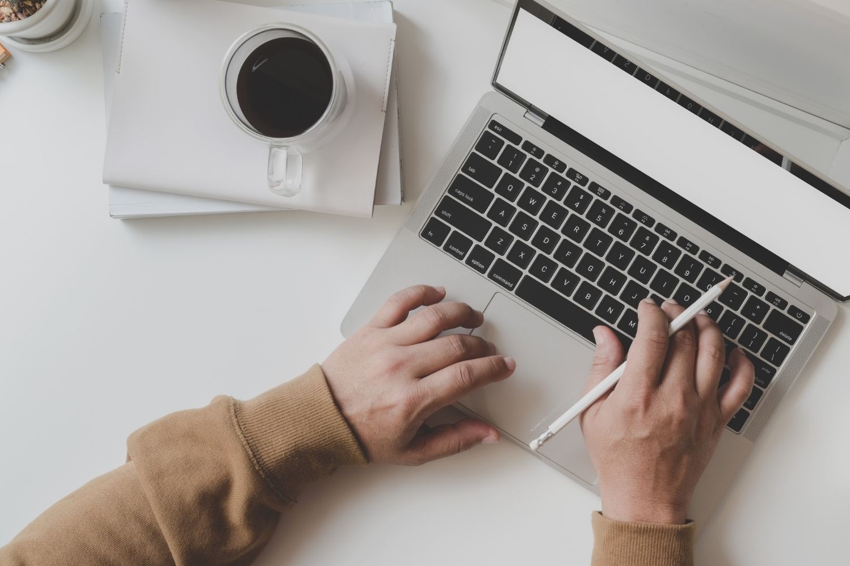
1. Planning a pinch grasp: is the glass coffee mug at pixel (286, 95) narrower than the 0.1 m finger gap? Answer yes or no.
Yes.
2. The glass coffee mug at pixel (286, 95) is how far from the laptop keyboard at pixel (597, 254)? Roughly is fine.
Around 0.24 m.
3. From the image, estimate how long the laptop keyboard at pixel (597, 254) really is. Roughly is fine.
Around 0.27 m.
